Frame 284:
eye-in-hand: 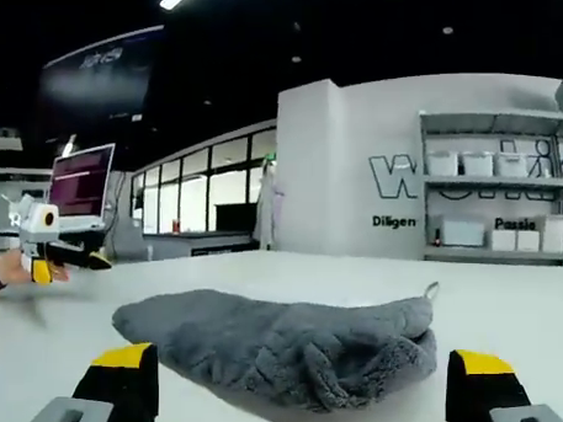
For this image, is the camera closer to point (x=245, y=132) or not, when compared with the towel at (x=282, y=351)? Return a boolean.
False
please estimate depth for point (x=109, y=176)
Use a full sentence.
Point (x=109, y=176) sits 0.7 m from the camera.
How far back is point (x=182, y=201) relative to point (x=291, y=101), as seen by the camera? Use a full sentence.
The extra depth of point (x=182, y=201) over point (x=291, y=101) is 2.3 m.
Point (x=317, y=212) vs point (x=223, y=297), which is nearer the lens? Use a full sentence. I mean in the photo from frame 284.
Of point (x=317, y=212) and point (x=223, y=297), the one in front from the camera's view is point (x=223, y=297).
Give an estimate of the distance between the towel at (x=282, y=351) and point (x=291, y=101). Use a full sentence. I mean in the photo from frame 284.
In the real scene, the towel at (x=282, y=351) and point (x=291, y=101) are separated by 3.2 m, point to point.
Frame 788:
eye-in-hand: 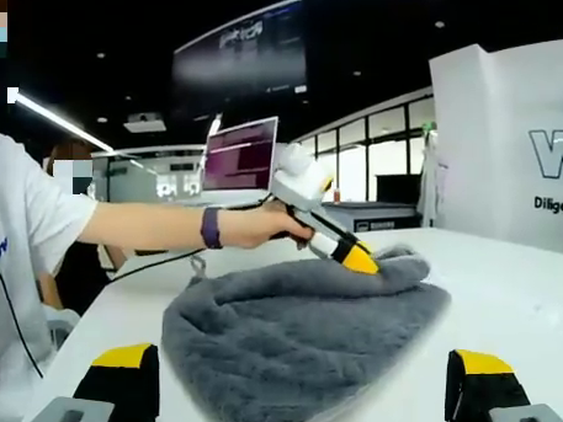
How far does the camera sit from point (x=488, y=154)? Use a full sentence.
Point (x=488, y=154) has a depth from the camera of 1.9 m.
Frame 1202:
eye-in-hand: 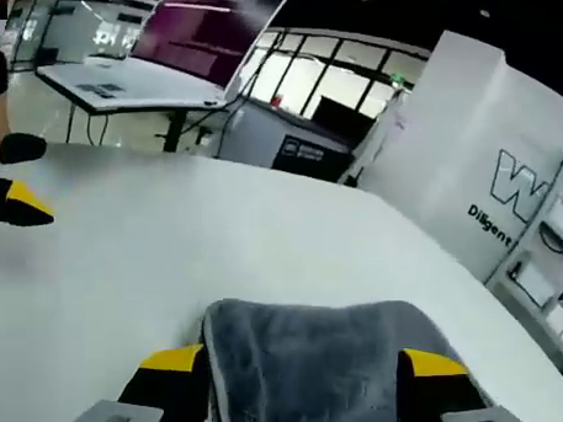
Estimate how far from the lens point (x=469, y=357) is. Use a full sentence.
Point (x=469, y=357) sits 0.3 m from the camera.
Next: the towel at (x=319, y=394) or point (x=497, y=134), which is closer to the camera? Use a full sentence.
Of the towel at (x=319, y=394) and point (x=497, y=134), nearest the camera position is the towel at (x=319, y=394).
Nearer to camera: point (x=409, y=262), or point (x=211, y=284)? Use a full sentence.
In the comparison between point (x=409, y=262) and point (x=211, y=284), the closer to the camera is point (x=211, y=284).
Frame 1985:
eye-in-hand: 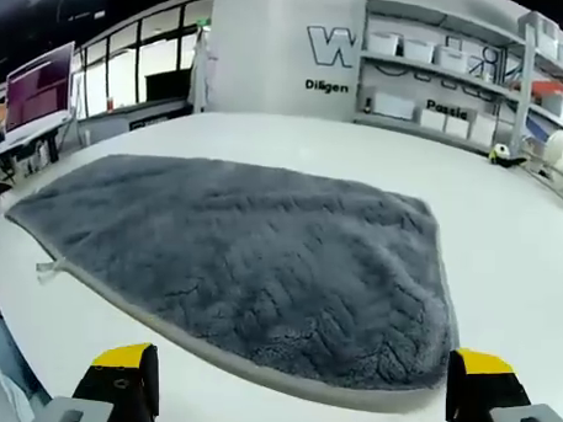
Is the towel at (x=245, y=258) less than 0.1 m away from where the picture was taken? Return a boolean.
False
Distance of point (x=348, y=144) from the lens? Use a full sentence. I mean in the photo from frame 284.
The photo places point (x=348, y=144) at a depth of 2.8 m.
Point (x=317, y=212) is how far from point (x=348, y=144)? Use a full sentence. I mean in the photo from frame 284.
Between point (x=348, y=144) and point (x=317, y=212), the distance is 0.8 m.
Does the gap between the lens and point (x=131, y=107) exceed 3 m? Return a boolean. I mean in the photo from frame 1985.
False
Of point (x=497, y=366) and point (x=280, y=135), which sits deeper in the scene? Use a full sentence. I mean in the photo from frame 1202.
Comparing how far point (x=497, y=366) and point (x=280, y=135) are from the camera, the farther is point (x=280, y=135).
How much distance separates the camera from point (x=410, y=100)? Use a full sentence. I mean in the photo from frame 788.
The distance between the lens and point (x=410, y=100) is 3.4 m.
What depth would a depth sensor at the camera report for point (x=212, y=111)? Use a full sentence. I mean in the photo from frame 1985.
Point (x=212, y=111) is at a depth of 2.8 m.
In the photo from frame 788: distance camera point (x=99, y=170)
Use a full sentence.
The estimated depth of point (x=99, y=170) from the camera is 5.2 m.
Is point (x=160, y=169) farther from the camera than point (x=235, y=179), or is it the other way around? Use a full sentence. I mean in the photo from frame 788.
As for point (x=160, y=169) and point (x=235, y=179), the farther away is point (x=160, y=169).
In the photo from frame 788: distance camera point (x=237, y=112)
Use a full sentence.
The distance from the camera to point (x=237, y=112) is 0.8 m.
